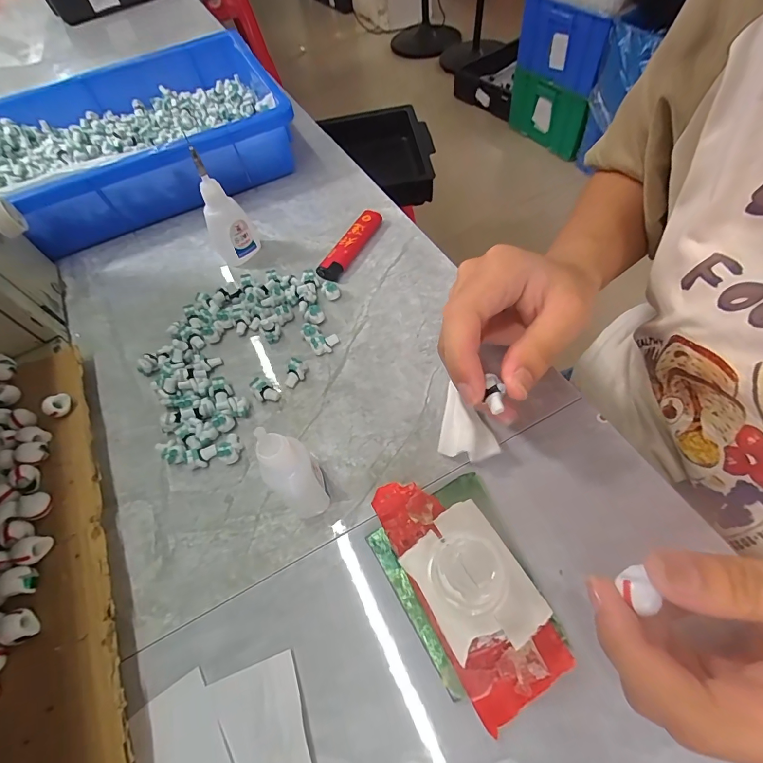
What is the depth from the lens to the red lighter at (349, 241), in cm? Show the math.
Edge pixels: (376, 211), (323, 279)
Physical size across the line of sight ≈ 7.1 cm
Size in pixels = sqrt((376 - 323)^2 + (279 - 211)^2) = 86 px
Focal length ≈ 390 px
Distance from the camera = focal length * physical size / size in pixels = 390 * 7.1 / 86 = 32.2 cm
